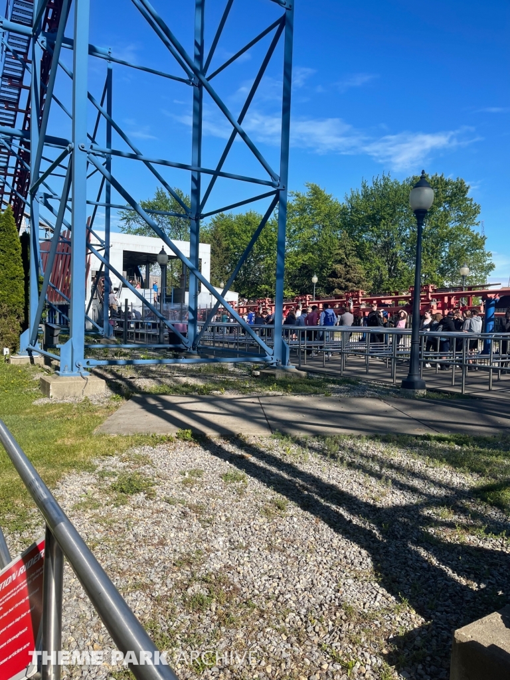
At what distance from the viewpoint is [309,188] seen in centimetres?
6862

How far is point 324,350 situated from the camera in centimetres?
1296

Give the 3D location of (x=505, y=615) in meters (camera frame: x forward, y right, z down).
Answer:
(1.94, 0.92, 1.01)

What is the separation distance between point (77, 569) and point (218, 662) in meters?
1.52

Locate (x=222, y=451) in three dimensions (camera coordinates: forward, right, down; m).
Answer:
(5.26, -0.33, 1.11)

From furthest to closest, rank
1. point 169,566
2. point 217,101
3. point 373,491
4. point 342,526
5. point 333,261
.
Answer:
point 333,261 > point 217,101 > point 373,491 > point 342,526 > point 169,566

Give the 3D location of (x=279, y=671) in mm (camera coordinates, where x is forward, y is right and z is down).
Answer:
(2156, 99, 1354)

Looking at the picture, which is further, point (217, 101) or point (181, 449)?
point (217, 101)

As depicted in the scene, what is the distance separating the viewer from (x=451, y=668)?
1902 mm

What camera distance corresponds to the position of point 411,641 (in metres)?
2.34

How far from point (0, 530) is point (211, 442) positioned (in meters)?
3.58

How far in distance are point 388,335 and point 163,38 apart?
1009cm

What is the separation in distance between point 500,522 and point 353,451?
71.2 inches

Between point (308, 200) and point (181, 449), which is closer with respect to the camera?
point (181, 449)

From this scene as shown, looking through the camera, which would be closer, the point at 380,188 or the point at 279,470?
the point at 279,470

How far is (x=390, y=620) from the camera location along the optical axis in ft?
8.18

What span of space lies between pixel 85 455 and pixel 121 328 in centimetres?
1980

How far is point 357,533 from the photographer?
3.43 meters

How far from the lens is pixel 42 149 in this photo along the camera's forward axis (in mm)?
9773

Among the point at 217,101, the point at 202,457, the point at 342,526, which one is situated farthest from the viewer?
the point at 217,101

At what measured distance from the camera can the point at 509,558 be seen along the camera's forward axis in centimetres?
310

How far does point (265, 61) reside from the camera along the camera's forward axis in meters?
9.56

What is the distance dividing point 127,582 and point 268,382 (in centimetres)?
697
